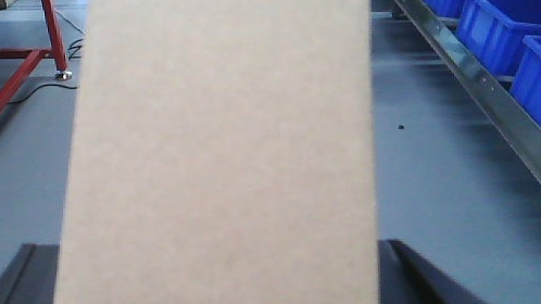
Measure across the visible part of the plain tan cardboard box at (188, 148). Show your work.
Actual size ≈ 4.4 cm
Edges: (72, 148), (372, 148)
Size in the image = 372 − 72 = 300 px
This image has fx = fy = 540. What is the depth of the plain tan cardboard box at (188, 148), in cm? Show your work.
Distance from the camera = focal length × actual size ÷ size in the image = 540 × 4.4 ÷ 300 = 7.9 cm
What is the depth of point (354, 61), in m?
0.081
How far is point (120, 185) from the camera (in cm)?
7.8
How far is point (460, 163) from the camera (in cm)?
183.2
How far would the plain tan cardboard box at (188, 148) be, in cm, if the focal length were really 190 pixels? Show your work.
Distance from the camera = focal length × actual size ÷ size in the image = 190 × 4.4 ÷ 300 = 2.8 cm
